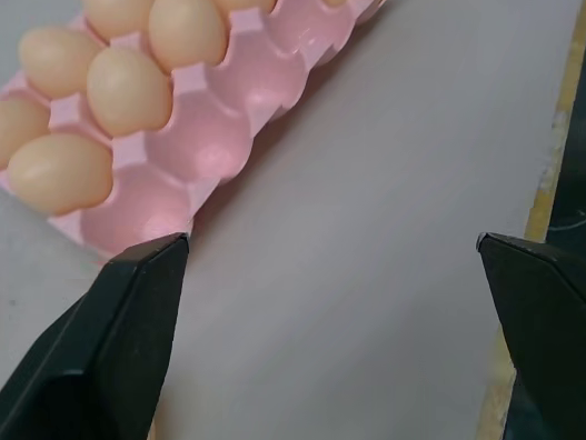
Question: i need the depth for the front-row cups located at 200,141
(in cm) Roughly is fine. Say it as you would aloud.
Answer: twenty-three centimetres

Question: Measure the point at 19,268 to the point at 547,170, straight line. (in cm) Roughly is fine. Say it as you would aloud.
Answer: twenty-seven centimetres

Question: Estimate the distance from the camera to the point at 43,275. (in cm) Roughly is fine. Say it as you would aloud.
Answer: twenty-one centimetres

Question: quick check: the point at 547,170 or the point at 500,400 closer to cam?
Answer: the point at 500,400

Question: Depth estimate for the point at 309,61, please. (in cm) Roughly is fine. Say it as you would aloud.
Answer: twenty-two centimetres

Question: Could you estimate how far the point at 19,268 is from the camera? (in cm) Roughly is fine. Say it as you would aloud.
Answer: twenty-two centimetres

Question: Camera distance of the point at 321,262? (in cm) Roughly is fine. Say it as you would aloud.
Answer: twenty-one centimetres

